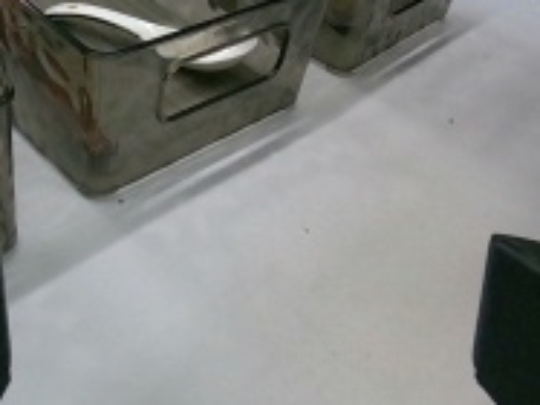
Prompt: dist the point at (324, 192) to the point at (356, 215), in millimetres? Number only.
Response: 20

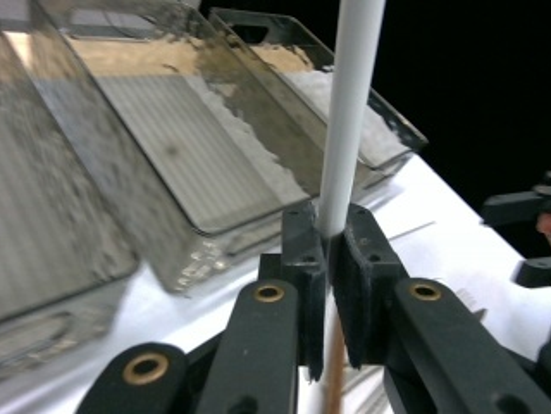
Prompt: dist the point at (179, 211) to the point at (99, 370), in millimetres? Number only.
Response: 103

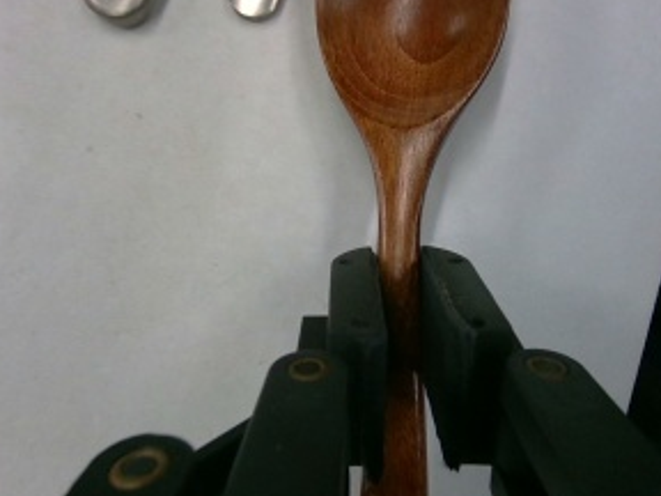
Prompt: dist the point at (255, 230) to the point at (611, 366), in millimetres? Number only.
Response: 92

